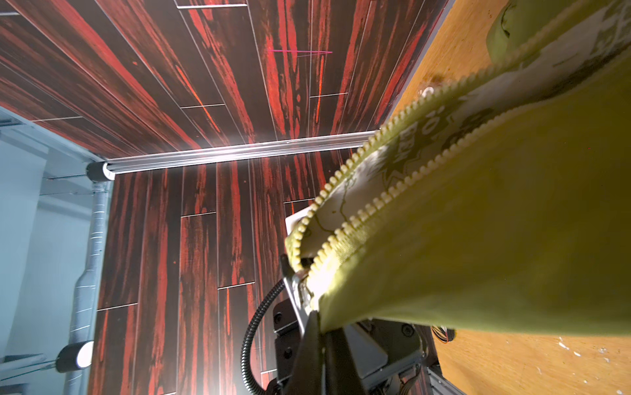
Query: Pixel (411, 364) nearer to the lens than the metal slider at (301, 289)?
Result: Nope
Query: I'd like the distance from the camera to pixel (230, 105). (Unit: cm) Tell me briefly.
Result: That's 59.1 centimeters.
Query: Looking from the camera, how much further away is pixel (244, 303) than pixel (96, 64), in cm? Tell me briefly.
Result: That's about 24.4 centimeters.
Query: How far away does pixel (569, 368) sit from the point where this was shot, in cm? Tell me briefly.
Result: The camera is 29.6 centimeters from pixel (569, 368).
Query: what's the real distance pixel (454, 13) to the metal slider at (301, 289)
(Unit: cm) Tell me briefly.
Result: Around 54.0 centimeters.
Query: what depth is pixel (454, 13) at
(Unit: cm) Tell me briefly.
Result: 41.2 centimeters from the camera.
